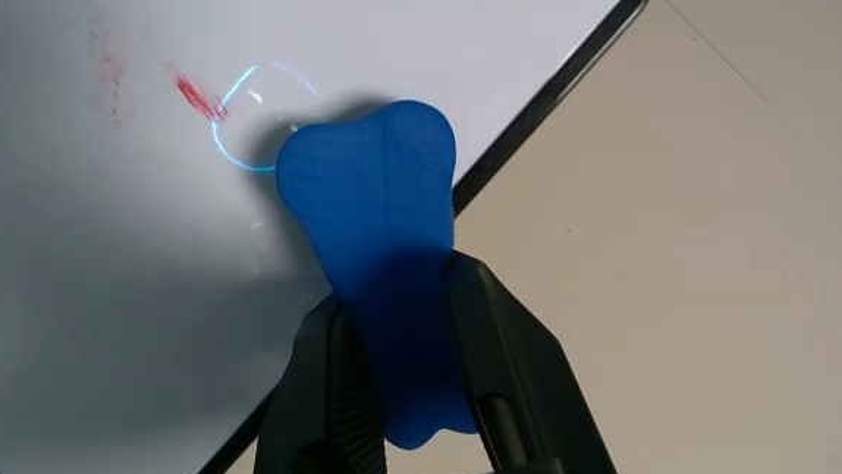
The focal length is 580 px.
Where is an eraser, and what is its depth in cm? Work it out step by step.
Pixel: (379, 209)
Opposite edges: (355, 120), (437, 432)
Span in the image = √((437 - 355)² + (432 - 120)²) = 323 px
True span ≈ 7.5 cm
Distance from the camera = focal length · true span / span in the image = 580 · 7.5 / 323 = 13.5 cm
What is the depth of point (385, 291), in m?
0.126
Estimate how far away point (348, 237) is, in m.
0.124
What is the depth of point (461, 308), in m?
0.104
